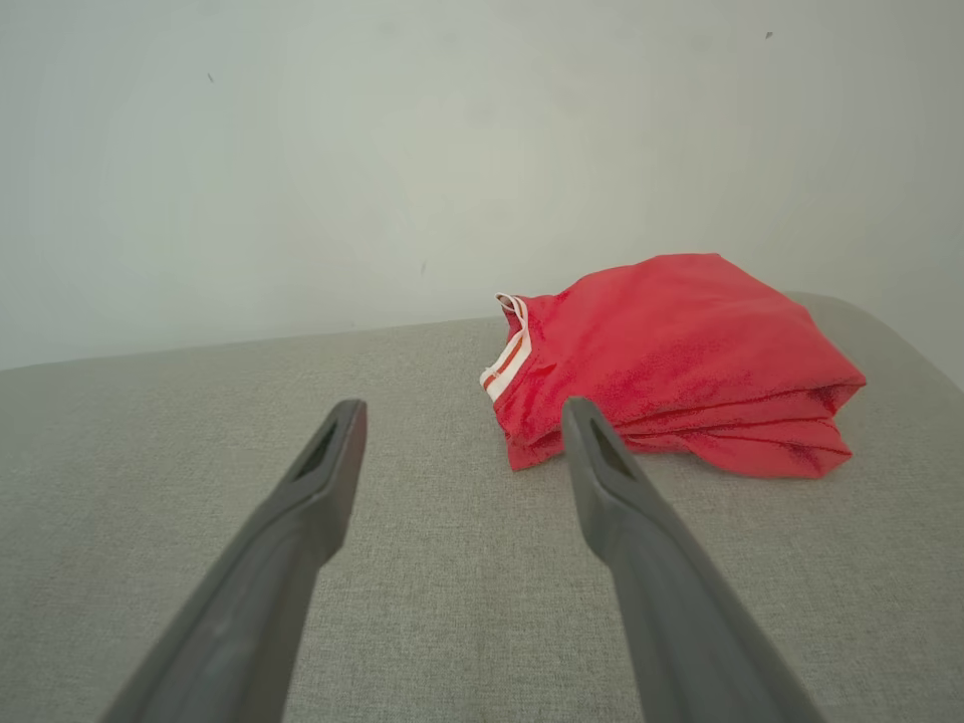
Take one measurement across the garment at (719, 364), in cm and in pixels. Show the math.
Real size ≈ 19.7 cm
Edge pixels: (499, 357), (856, 369)
Size in the image = √((856 − 499)² + (369 − 357)²) = 357 px
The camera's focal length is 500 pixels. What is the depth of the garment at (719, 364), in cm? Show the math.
Distance from the camera = focal length × real size / size in the image = 500 × 19.7 / 357 = 27.6 cm
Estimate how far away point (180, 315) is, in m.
0.69
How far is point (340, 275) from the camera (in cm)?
63.3
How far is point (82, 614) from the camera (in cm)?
26.3
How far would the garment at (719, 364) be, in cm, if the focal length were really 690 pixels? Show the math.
Distance from the camera = focal length × real size / size in the image = 690 × 19.7 / 357 = 38.1 cm
